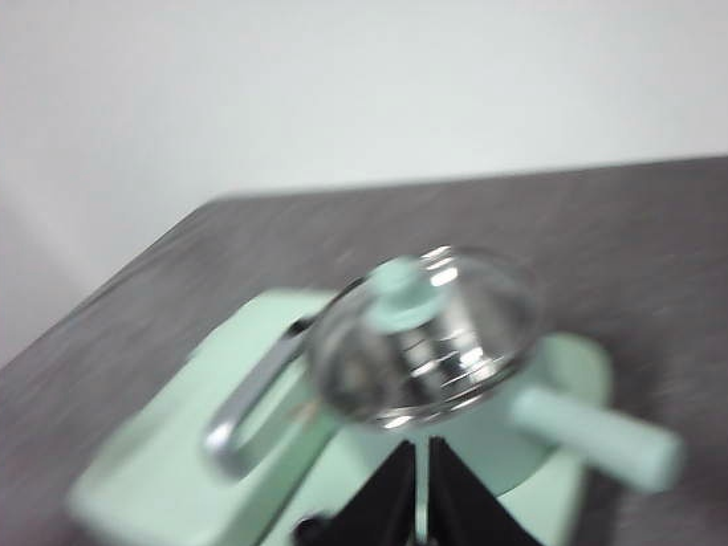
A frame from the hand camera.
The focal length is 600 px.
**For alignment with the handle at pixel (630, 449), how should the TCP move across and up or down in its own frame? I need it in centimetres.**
10.1 right, 9.2 down

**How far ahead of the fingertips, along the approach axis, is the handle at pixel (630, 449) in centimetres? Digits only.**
14.2

